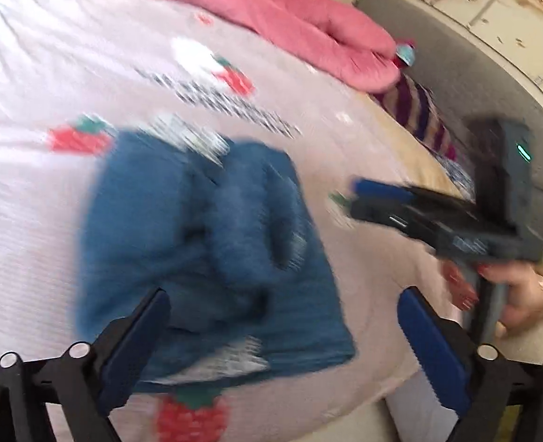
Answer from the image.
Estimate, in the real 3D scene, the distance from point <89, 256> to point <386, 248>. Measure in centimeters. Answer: 32.7 cm
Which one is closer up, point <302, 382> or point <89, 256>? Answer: point <89, 256>
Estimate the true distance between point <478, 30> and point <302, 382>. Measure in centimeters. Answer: 203.3 cm
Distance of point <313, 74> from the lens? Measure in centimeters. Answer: 63.5 cm
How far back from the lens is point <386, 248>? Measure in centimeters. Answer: 35.0 cm
